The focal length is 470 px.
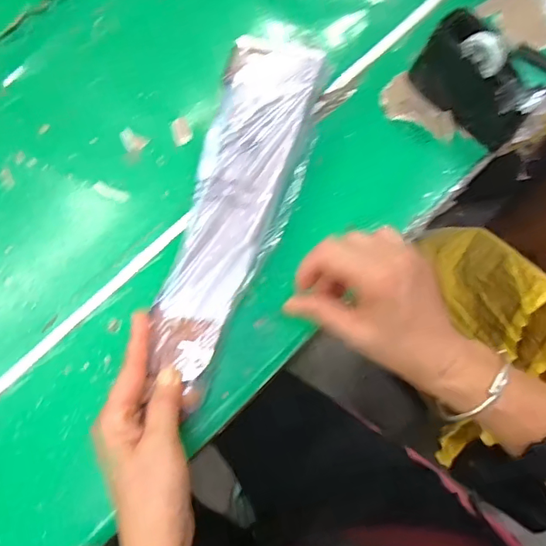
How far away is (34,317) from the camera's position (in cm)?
40.8

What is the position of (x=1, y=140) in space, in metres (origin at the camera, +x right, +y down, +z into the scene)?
(-0.260, -0.126, 0.452)

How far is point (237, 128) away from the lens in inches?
16.01

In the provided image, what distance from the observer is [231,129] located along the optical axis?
40.6 cm

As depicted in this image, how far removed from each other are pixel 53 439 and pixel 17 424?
3.3cm

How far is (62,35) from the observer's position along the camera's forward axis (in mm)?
482

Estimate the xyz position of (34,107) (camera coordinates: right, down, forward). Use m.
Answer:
(-0.231, -0.159, 0.463)

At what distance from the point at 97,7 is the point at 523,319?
0.606m

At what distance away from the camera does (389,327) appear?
328 millimetres

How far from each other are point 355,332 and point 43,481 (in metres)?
0.278

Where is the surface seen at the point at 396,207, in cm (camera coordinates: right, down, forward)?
(11.4, -5.9, 44.6)

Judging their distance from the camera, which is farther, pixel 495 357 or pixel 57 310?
pixel 57 310

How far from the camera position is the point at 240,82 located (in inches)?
16.51

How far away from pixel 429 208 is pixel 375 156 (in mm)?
72

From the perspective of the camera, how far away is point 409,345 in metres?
0.326

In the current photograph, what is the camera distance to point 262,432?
1.739ft

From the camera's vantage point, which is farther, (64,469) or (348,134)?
(348,134)

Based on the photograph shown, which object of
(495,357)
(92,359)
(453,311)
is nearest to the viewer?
(495,357)

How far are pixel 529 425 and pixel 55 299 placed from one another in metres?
0.389

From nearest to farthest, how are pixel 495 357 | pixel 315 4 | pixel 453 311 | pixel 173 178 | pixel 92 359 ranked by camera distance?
1. pixel 495 357
2. pixel 92 359
3. pixel 173 178
4. pixel 315 4
5. pixel 453 311

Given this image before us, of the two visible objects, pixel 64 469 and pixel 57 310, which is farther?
pixel 57 310

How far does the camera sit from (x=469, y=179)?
0.454 metres

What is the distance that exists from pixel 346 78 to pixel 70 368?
377 mm
